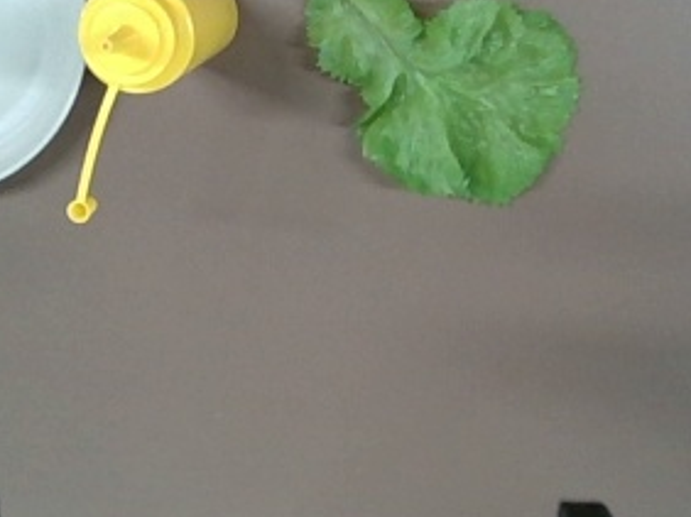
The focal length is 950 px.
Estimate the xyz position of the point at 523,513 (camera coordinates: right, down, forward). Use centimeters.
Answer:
(10.9, 15.5, 59.6)

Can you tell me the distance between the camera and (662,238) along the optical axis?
1.761 ft

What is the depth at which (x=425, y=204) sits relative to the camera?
53.8 centimetres

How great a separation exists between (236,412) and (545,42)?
0.930 feet

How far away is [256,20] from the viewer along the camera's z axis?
1.670 ft

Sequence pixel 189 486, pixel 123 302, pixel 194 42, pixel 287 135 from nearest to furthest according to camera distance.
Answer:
1. pixel 194 42
2. pixel 287 135
3. pixel 123 302
4. pixel 189 486

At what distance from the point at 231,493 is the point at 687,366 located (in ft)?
0.94

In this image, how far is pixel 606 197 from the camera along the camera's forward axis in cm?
53.1

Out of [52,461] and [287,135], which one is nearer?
[287,135]

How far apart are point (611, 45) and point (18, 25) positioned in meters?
0.32

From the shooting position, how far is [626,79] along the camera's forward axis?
510 mm

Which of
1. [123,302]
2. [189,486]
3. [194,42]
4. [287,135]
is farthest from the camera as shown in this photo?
[189,486]

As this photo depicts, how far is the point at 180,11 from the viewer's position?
37.8cm

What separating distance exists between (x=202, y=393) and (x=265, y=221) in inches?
4.55

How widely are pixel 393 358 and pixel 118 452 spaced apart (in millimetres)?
181

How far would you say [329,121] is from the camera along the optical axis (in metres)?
0.53

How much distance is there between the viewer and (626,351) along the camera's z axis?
0.56m

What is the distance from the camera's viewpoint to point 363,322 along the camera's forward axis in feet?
1.84

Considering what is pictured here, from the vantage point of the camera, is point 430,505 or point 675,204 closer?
point 675,204

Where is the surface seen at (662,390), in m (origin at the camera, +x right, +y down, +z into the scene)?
(0.187, 0.077, 0.566)

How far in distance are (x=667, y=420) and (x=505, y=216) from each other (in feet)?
0.53

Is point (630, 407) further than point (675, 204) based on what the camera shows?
Yes

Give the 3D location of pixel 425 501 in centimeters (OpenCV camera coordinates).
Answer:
(4.9, 14.8, 59.7)
